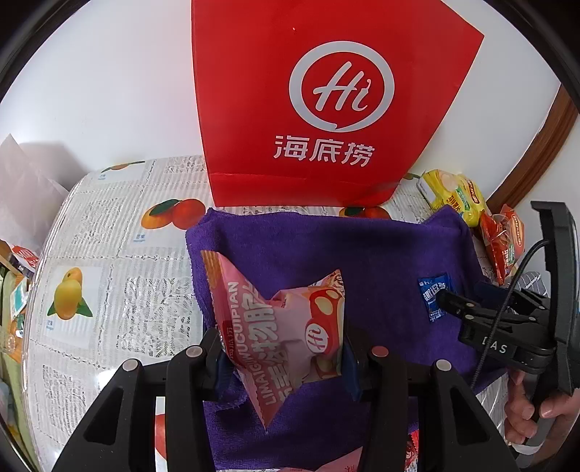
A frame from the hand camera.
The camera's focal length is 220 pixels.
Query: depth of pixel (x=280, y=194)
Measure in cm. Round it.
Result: roughly 24 centimetres
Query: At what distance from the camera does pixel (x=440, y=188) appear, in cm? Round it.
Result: roughly 28 centimetres
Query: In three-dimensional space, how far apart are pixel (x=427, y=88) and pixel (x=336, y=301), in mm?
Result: roughly 186 millimetres
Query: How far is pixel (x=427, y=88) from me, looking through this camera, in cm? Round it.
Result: roughly 12 centimetres
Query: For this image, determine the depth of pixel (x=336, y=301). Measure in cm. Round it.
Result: roughly 9 centimetres
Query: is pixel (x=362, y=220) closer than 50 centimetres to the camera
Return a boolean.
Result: true
